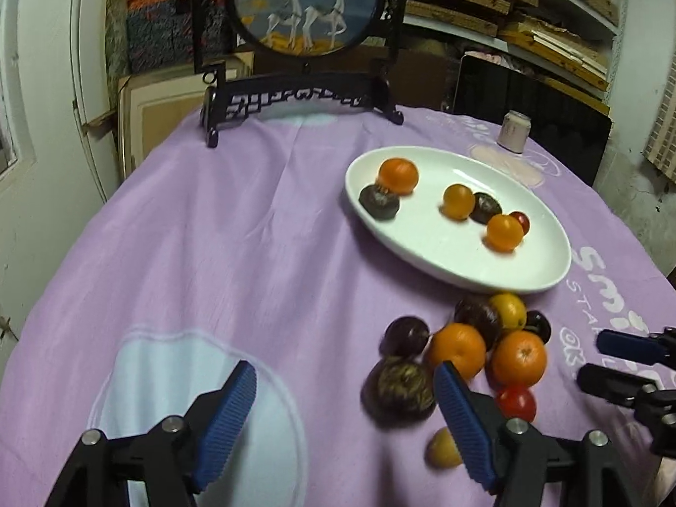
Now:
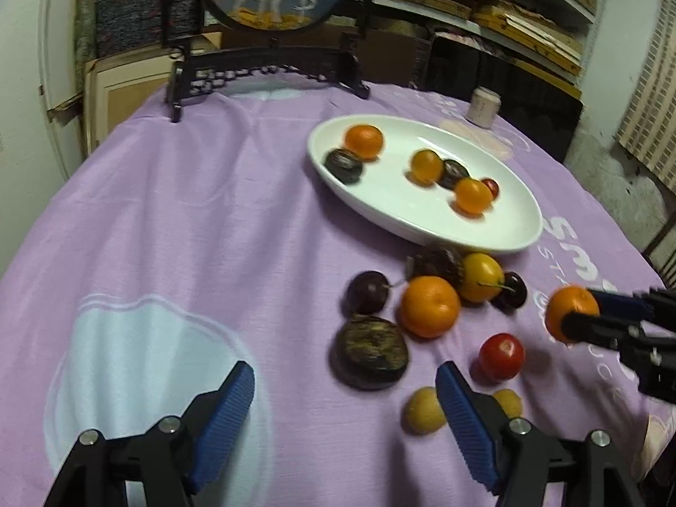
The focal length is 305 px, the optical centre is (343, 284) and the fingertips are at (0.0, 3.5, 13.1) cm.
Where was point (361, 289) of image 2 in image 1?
[397, 334]
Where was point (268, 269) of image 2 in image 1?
[307, 310]
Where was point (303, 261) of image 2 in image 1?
[340, 302]
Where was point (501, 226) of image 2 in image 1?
[531, 263]
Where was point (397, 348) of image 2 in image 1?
[426, 390]
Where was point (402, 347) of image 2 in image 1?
[430, 390]
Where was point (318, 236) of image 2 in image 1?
[355, 276]
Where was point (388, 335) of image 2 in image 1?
[418, 377]
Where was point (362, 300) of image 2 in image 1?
[396, 345]
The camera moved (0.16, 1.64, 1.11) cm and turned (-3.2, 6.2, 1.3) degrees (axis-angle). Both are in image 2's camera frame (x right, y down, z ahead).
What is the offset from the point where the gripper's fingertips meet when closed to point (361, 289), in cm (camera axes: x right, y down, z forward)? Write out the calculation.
Match in image 1: (397, 334)
Lens distortion: too large to triangulate
Depth by eye ≈ 17.9 cm
Right of the camera = (x − centre x) × depth / focal length = (361 − 343) × 17.9 / 305 = 1.1 cm
Down from the camera = (y − centre y) × depth / focal length = (289 − 284) × 17.9 / 305 = 0.3 cm
Offset = (right, down, depth) − fingertips = (1.1, 0.3, 17.9) − (0.0, 3.5, 13.1) = (1.1, -3.2, 4.8) cm
Is that point where the fingertips would close? no
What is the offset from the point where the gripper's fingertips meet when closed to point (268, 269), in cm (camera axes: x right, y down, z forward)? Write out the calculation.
Match in image 1: (307, 310)
Lens distortion: small
Without the rotation = (307, 310) rotated by (3.2, -6.2, -1.3) degrees = (274, 294)
Shift in y = 294 − 269 = 25 px
Pixels from centre = 294 − 284 = 10 px
Depth = (focal length × move down − pixels from centre × move ahead) / shift = (305 × 1.64 − 10 × 1.11) / 25 = (500.2 − 11.1) / 25 = 489.1 / 25 = 19.6 cm
Right of the camera ≈ -5.0 cm
Down from the camera ≈ -1.0 cm
Offset = (right, down, depth) − fingertips = (-5.0, -1.0, 19.6) − (0.0, 3.5, 13.1) = (-5.0, -4.5, 6.5) cm
Is that point where the fingertips would close? no
